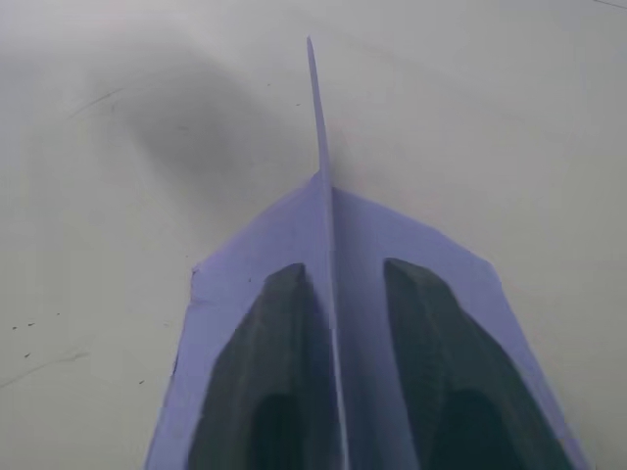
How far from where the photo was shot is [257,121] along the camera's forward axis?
18.1 cm

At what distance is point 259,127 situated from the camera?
0.178 meters

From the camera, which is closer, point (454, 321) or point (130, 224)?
point (454, 321)

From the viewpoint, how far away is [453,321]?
6.9 centimetres

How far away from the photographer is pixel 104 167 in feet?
0.551

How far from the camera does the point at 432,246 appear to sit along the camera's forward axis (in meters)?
0.118

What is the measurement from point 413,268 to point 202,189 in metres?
0.097

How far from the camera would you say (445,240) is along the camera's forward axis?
12.0cm

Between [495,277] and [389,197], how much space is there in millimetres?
46

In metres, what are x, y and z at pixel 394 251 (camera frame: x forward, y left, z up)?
(0.117, -0.025, -0.006)

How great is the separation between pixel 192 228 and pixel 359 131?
0.085 m

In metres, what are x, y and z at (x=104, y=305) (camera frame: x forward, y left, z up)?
(0.119, 0.065, -0.023)

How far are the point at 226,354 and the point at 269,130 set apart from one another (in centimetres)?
12.9

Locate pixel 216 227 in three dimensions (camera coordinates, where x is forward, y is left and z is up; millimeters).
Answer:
(136, 34, 1)

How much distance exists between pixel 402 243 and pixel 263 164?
7.1 cm

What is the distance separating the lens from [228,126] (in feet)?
0.594

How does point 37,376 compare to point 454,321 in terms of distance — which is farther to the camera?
point 37,376

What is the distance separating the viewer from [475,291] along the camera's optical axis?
0.352 feet

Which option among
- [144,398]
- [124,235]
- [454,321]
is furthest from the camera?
[124,235]

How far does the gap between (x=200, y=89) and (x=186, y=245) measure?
0.367 ft

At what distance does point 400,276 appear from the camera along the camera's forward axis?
84mm

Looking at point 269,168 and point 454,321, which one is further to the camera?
point 269,168

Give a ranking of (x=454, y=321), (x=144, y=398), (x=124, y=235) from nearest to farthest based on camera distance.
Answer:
(x=454, y=321) < (x=144, y=398) < (x=124, y=235)
